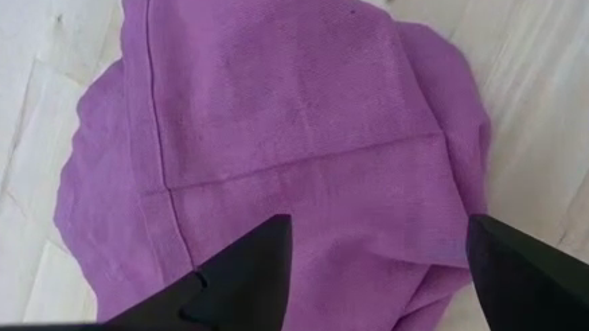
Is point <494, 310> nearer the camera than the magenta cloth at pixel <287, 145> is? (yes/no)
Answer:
yes
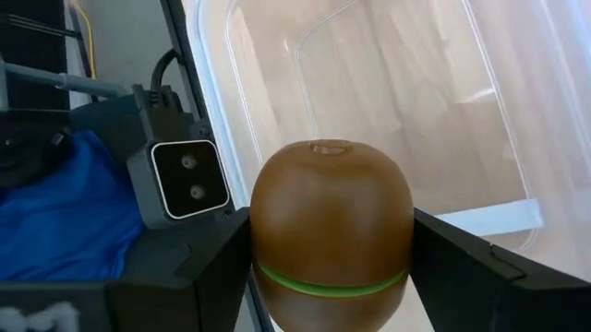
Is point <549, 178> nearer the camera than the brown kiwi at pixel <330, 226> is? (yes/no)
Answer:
no
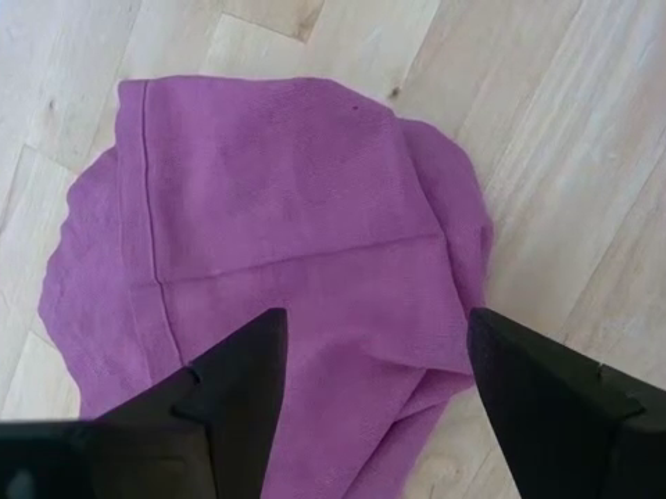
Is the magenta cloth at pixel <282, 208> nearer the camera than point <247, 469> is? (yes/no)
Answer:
no
